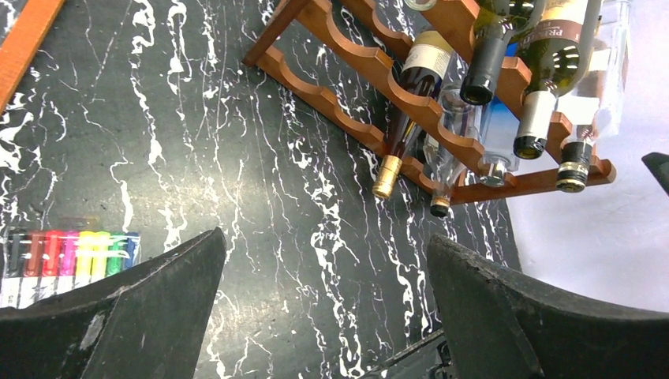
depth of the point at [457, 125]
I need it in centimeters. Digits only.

61.0

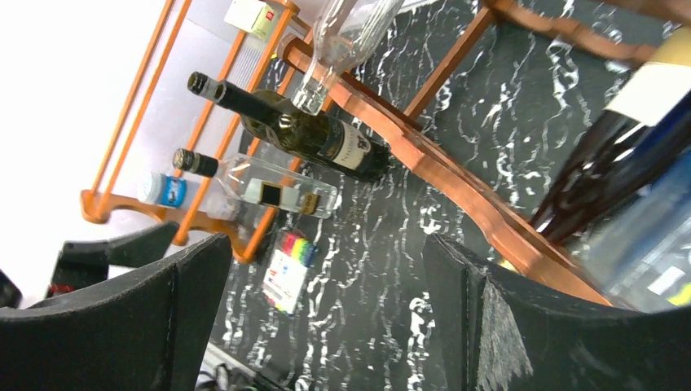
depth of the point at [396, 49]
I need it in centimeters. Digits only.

62.7

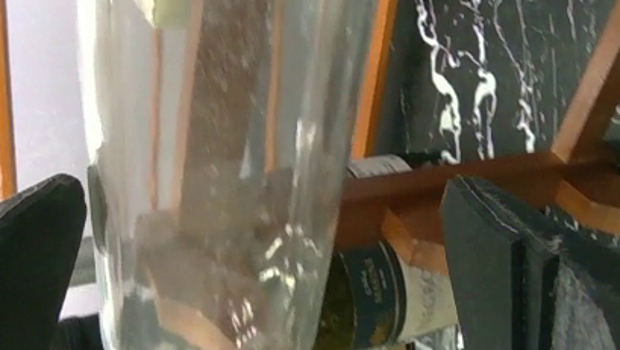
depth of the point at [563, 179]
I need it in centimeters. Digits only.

34.3

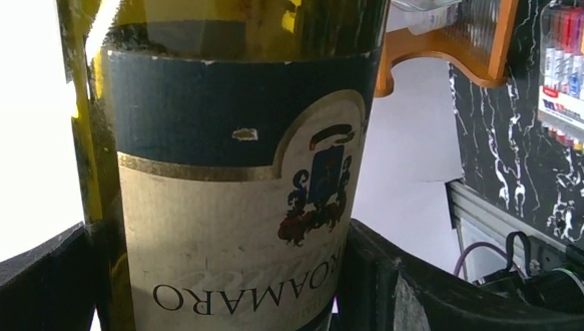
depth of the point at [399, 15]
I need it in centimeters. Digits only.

62.5

